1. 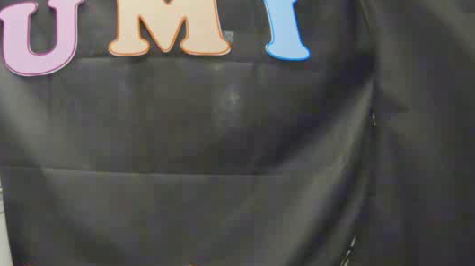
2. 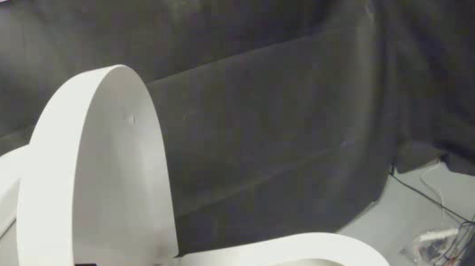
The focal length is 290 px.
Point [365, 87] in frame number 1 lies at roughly 40.2 inches from the camera.
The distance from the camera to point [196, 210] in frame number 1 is 31.5 inches.
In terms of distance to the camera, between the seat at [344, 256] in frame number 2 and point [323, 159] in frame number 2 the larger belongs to point [323, 159] in frame number 2.
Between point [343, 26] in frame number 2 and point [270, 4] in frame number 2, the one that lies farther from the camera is point [343, 26] in frame number 2.
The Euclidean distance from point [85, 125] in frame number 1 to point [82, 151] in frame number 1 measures 3.4 inches.
